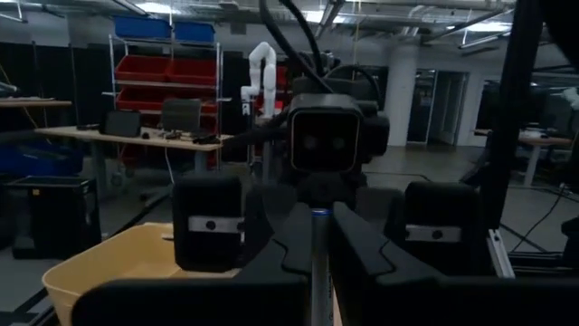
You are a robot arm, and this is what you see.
(1) From the camera's point of view, how much farther is the point at <14, 36> than the point at <90, 104>?
A. 0.6 m B. 1.8 m C. 3.3 m D. 1.0 m
Solution: A
(2) How far does the point at <329, 176> lie from the point of view of this shot?
A. 0.1 m B. 0.2 m C. 0.4 m D. 1.0 m
Solution: B
(3) The point at <404, 210> closer than 0.1 m to the lens?
A. No B. Yes
Solution: A
